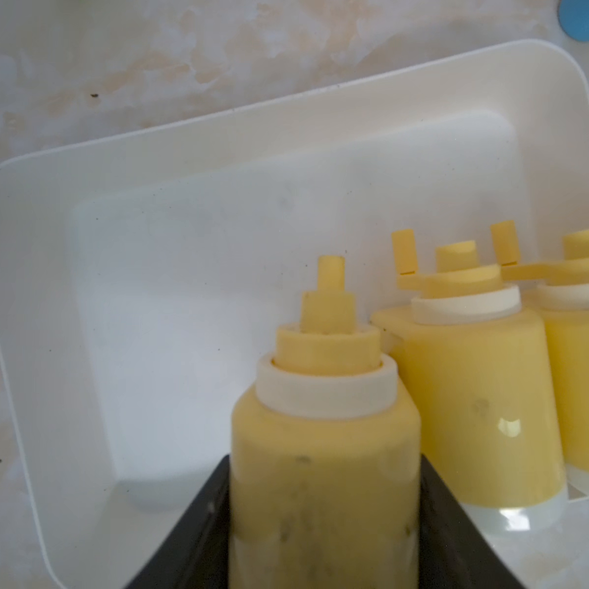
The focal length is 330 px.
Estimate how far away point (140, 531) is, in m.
0.185
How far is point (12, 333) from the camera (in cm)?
14.8
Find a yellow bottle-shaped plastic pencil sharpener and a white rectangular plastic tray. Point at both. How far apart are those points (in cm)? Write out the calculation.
Yellow bottle-shaped plastic pencil sharpener: at (321, 433), depth: about 6.8 cm
White rectangular plastic tray: at (27, 266), depth: about 16.0 cm
Difference in the image plane: about 14.9 cm
Depth difference = 16.0 - 6.8 = 9.2 cm
Total distance = sqrt(difference in the image plane^2 + depth difference^2) = sqrt(14.9^2 + 9.2^2) = 17.5 cm
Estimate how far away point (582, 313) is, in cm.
10.6
